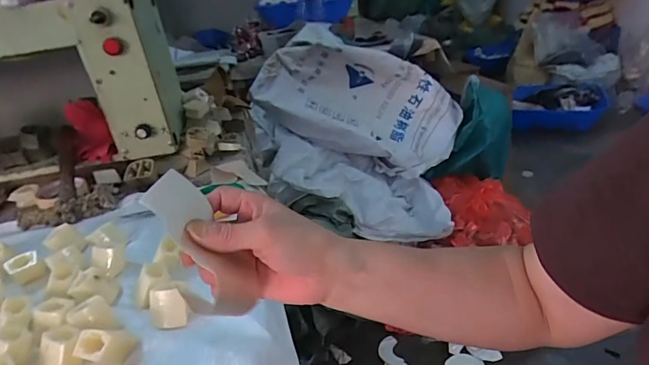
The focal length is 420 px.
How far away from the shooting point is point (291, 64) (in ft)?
4.163

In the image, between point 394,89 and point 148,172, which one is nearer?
point 148,172

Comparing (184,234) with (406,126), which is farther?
(406,126)

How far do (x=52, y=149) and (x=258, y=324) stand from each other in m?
0.632

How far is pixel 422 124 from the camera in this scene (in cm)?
152.6

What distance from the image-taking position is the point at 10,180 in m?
0.763

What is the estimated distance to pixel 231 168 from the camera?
29.12 inches

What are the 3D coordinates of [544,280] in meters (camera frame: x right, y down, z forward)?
(0.175, 0.078, 0.336)

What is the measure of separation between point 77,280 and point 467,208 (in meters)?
1.092

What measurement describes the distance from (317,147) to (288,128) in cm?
11.5

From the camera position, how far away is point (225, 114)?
0.954 meters

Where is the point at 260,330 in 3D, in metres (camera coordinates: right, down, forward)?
(-0.063, 0.147, 0.419)

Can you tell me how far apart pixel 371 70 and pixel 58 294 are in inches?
46.98

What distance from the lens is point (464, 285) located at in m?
0.335

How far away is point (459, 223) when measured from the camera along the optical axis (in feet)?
4.100

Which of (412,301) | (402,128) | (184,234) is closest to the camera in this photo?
(184,234)

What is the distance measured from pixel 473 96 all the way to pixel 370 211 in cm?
66.2

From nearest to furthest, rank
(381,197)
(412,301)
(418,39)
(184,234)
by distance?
1. (184,234)
2. (412,301)
3. (381,197)
4. (418,39)

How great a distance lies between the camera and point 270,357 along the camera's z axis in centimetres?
39.5

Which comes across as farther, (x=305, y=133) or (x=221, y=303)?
(x=305, y=133)

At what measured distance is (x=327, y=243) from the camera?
30.7 cm

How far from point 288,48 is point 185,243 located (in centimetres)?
106.1

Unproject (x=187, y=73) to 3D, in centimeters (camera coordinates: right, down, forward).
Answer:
(-47.8, -38.0, 147.2)
